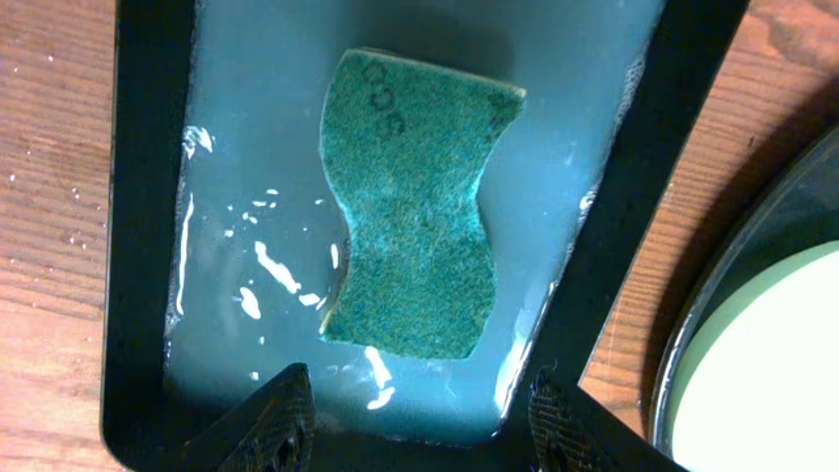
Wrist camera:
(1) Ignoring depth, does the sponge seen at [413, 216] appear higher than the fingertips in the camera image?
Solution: Yes
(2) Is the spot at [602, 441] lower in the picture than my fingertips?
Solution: Yes
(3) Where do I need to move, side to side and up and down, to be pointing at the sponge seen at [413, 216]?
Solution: Left by 3 mm, up by 4 mm
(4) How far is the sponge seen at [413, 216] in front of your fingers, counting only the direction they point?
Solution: ~87 mm
